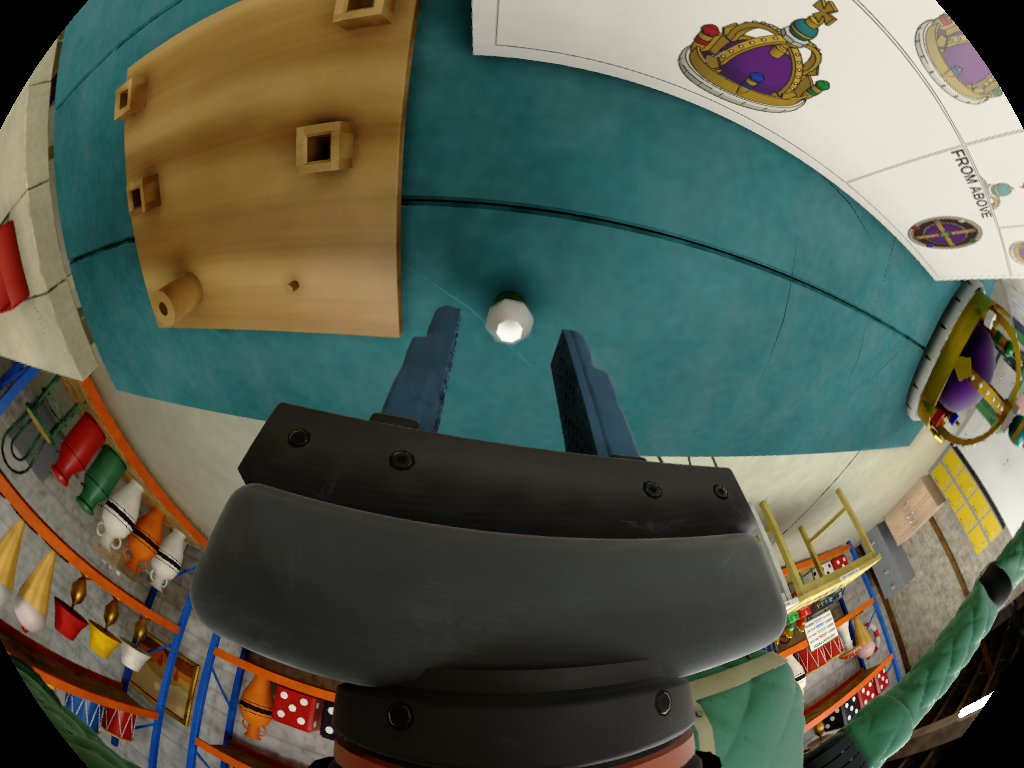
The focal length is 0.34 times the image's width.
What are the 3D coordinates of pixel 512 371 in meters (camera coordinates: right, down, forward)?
(0.000, -0.007, 0.200)

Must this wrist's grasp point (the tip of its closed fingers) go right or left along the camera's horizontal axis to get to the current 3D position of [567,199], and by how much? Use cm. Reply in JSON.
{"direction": "right", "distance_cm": 2.7}

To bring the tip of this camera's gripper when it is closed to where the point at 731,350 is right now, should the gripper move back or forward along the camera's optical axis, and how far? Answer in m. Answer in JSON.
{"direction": "forward", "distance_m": 0.040}

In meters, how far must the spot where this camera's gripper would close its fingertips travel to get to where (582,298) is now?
0.050

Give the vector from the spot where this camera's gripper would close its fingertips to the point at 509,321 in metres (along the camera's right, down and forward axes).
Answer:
(0.001, -0.007, 0.000)

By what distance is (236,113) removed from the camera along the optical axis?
93 mm

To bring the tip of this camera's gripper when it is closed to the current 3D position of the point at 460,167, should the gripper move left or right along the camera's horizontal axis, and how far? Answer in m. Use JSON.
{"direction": "left", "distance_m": 0.021}

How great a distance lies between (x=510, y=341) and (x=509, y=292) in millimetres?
28

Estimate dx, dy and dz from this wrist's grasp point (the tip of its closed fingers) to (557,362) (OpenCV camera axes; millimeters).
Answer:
(21, 11, -4)

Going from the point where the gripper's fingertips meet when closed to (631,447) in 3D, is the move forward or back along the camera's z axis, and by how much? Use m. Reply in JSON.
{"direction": "back", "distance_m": 0.057}

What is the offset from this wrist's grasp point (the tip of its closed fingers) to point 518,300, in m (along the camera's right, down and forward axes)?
(0.005, -0.020, 0.012)

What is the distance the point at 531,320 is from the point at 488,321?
0.065 feet

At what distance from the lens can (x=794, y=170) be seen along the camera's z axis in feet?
0.389

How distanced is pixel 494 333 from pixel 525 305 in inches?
0.77

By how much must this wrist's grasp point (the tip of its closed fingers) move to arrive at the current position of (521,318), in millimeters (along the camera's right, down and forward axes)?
(6, -9, 2)

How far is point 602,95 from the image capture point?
111 mm

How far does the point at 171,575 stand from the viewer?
1.831 metres

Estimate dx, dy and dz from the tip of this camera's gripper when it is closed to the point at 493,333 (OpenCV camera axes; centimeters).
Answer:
(-0.7, -0.3, 0.7)

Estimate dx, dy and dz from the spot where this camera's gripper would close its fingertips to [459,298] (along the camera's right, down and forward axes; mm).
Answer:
(-25, -23, 21)

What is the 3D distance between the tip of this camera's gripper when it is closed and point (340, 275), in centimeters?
9.1
